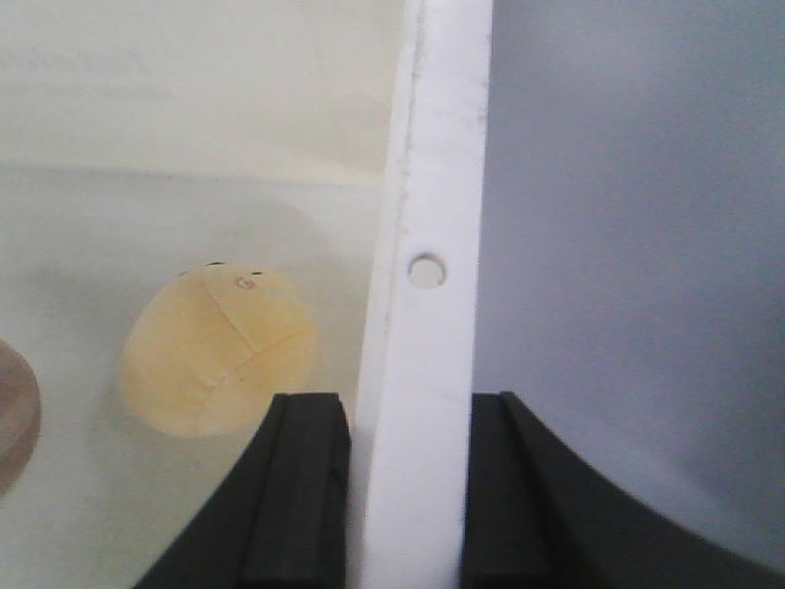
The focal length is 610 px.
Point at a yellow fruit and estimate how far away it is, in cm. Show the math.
Location: (222, 357)
Edge pixels: (135, 413), (295, 290)
Span in pixels = √((295 − 135)² + (413 − 290)²) = 202 px
Physical span ≈ 9.0 cm
Distance = focal length × physical span ÷ span in pixels = 610 × 9.0 ÷ 202 = 27.2 cm
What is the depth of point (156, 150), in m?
0.340
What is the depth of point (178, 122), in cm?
30.7
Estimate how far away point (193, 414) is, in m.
0.261
